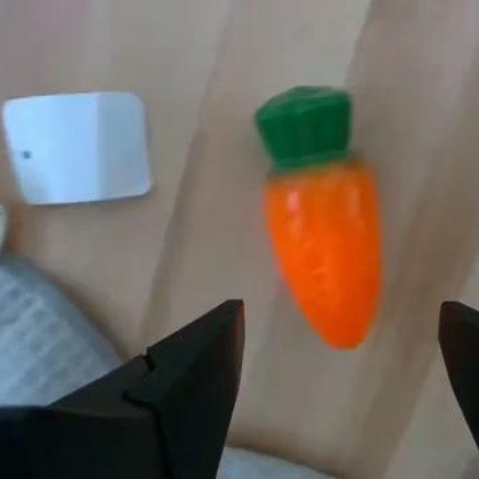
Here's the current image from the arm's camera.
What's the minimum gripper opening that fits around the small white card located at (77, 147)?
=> 38 mm
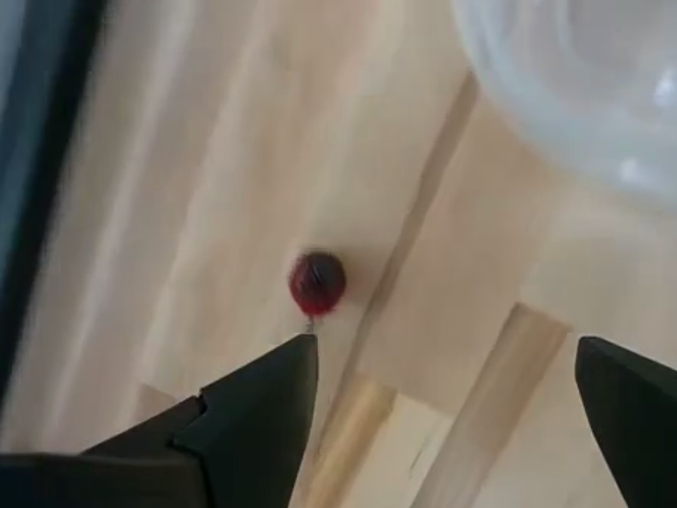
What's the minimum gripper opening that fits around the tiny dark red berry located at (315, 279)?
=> 26 mm
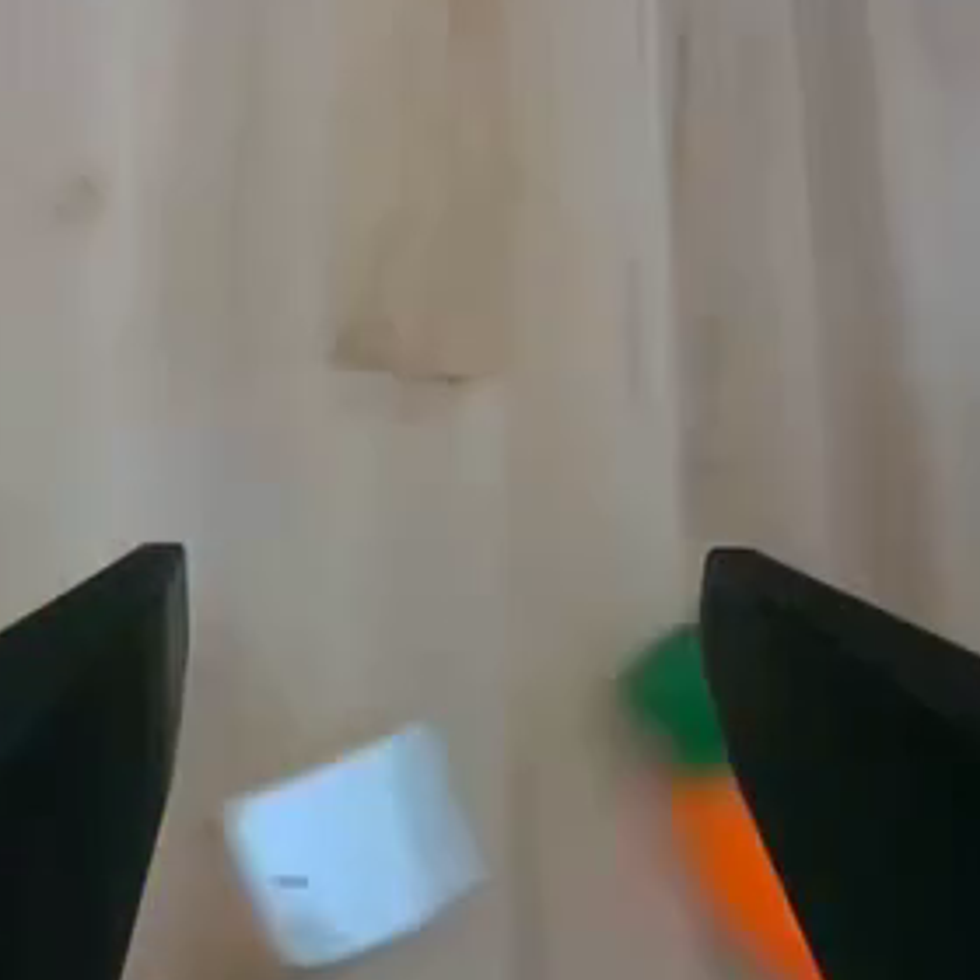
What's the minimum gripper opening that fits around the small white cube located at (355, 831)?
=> 56 mm
